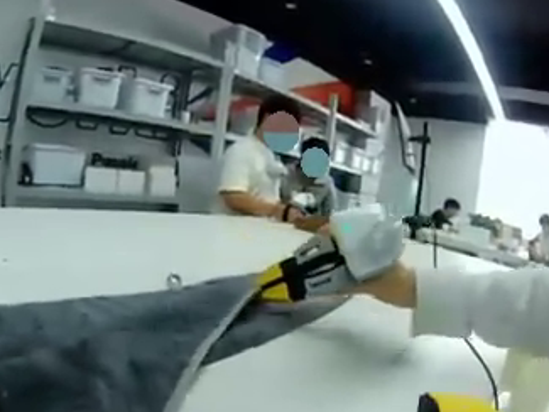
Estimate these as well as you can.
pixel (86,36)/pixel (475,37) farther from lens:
pixel (475,37)
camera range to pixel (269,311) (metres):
0.47
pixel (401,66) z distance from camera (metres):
4.48
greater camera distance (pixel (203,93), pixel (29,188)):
pixel (203,93)
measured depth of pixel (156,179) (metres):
2.75
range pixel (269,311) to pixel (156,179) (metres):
2.49
